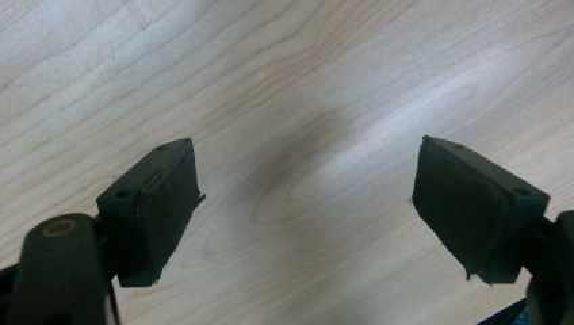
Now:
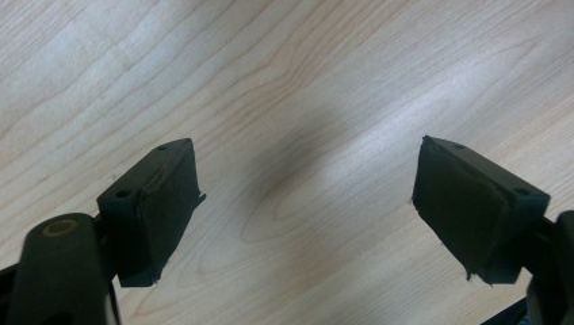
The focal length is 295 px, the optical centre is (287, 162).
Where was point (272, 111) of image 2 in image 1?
[295, 86]
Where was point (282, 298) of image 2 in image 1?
[289, 284]
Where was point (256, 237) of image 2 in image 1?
[268, 218]
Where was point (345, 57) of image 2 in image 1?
[376, 33]
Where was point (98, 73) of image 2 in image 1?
[110, 31]
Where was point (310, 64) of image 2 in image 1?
[339, 38]
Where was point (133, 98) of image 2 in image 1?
[147, 61]
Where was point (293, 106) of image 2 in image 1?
[317, 81]
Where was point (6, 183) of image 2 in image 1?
[0, 145]
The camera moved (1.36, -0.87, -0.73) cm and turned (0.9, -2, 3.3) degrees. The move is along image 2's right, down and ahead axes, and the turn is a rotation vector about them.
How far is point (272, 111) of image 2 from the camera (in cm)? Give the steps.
In image 1: (295, 86)
Lens distortion: small
With the camera's turn undone = (295, 86) rotated by (-0.9, 2, -3.3) degrees = (301, 90)
Shift in x = 301 - 272 = 29 px
Pixels from centre = 301 - 287 = 14 px
Depth = (focal length · move right - pixels from centre · move ahead) / shift = (295 · 1.36 - 14 · (-0.73)) / 29 = (401.2 - (-10.22)) / 29 = 411.42 / 29 = 14.2 cm
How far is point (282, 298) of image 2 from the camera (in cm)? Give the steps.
In image 1: (289, 284)
Lens distortion: small
With the camera's turn undone = (289, 284) rotated by (-0.9, 2, -3.3) degrees = (307, 289)
Shift in x = 307 - 282 = 25 px
Pixels from centre = 307 - 287 = 20 px
Depth = (focal length · move right - pixels from centre · move ahead) / shift = (295 · 1.36 - 20 · (-0.73)) / 25 = (401.2 - (-14.6)) / 25 = 415.8 / 25 = 16.6 cm
